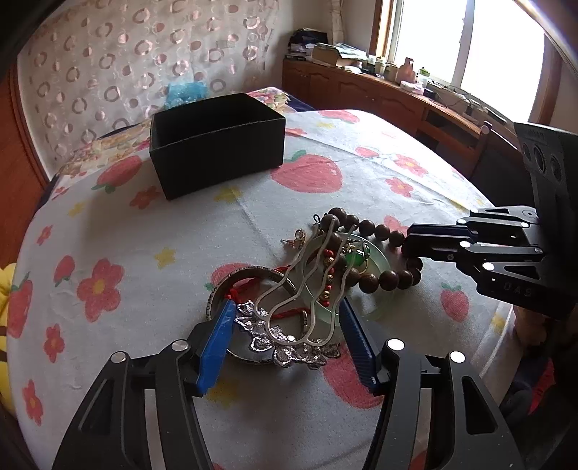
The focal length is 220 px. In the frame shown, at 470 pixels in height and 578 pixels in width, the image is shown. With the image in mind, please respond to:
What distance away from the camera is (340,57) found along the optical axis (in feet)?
3.88

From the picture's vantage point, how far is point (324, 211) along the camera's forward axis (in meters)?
0.19

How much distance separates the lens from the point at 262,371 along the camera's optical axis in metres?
0.11

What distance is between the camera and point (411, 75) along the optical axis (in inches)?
39.95

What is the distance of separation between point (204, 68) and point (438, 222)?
2.12 metres

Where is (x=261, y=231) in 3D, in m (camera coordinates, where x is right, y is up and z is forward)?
(-0.021, 0.012, 0.173)

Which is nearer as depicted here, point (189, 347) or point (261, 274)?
point (189, 347)

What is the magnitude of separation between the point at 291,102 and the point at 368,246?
51.48 inches

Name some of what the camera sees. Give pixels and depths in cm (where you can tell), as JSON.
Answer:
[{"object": "silver ornament", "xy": [289, 350], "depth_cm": 10.4}, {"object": "wooden cabinet", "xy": [397, 93], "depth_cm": 100.0}, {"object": "pale green jade bangle", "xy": [380, 299]}, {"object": "wavy silver hairpin", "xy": [289, 299], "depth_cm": 12.8}, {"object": "open black box", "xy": [217, 148], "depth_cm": 17.6}, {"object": "dark metal bangle", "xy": [249, 277]}]

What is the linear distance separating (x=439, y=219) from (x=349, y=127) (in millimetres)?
218

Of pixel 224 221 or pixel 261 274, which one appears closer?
pixel 261 274

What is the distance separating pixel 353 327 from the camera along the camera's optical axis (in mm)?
91

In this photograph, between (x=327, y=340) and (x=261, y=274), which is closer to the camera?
(x=327, y=340)

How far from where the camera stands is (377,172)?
242mm

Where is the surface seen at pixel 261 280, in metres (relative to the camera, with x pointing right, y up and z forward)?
(-0.018, -0.022, 0.145)

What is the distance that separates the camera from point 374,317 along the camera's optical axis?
0.442ft

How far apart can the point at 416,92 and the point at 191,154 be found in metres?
1.48

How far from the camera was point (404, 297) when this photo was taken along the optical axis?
0.14 metres
